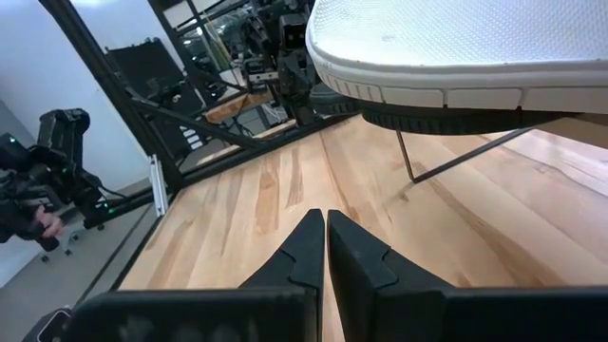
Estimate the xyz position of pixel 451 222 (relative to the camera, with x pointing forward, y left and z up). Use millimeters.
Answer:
(320, -156, -56)

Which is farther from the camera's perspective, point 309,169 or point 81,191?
point 81,191

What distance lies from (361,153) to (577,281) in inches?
13.87

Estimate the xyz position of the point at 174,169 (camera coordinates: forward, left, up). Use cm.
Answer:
(76.6, 31.7, -0.2)

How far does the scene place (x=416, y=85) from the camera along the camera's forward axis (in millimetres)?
149

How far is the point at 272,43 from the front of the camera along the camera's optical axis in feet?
1.755

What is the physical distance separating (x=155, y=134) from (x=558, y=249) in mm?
757

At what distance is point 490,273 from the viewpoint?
25.5cm

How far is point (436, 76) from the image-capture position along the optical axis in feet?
0.468

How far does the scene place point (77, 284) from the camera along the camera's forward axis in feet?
8.265

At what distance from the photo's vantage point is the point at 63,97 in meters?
3.763

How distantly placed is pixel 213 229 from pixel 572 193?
47.6cm

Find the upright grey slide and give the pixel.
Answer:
(456,47)

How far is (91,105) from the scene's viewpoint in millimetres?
3808

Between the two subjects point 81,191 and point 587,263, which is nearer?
point 587,263

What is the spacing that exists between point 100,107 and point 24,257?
1864 mm

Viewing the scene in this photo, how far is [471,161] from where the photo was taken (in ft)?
1.293

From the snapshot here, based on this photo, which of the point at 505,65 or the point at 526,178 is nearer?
the point at 505,65
